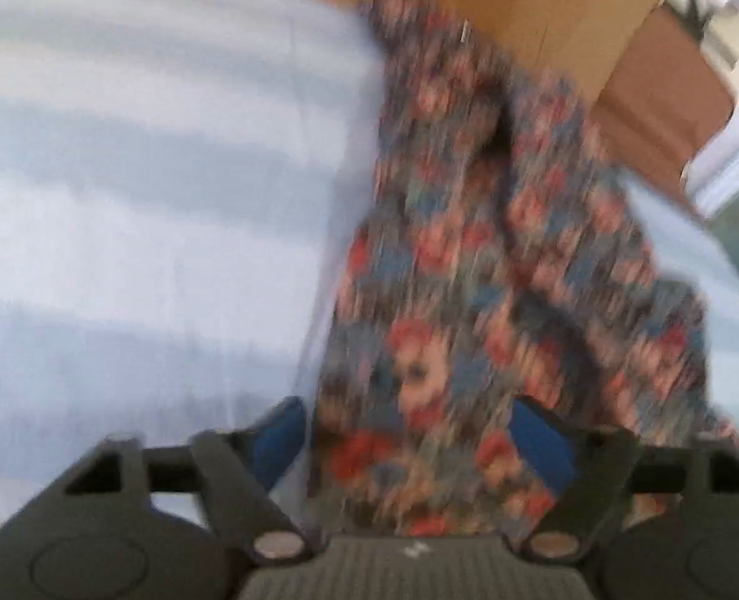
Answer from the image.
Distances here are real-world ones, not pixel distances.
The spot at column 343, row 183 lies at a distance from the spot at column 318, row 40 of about 21 cm.
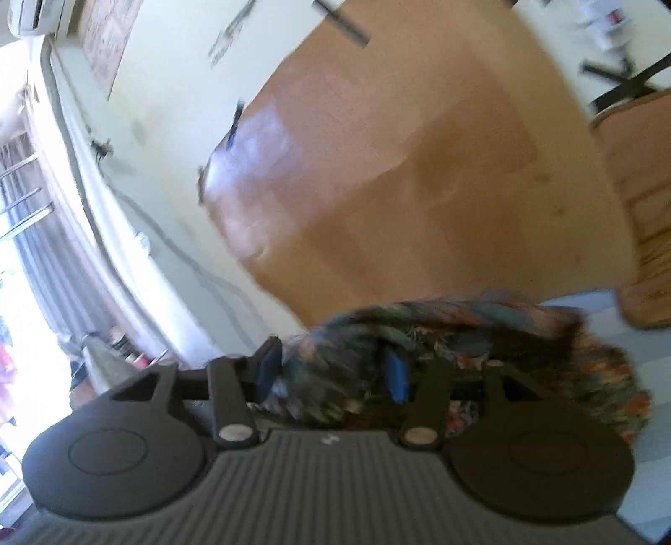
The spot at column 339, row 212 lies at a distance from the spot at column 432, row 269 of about 17 cm.
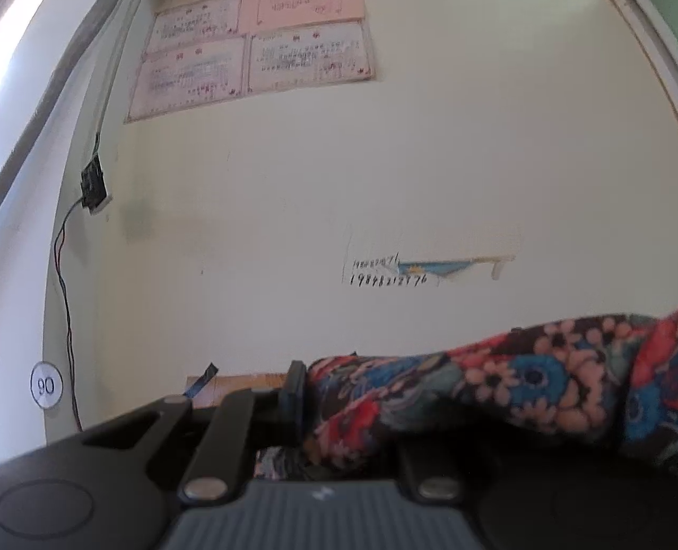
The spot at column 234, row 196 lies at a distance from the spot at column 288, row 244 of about 13 cm.
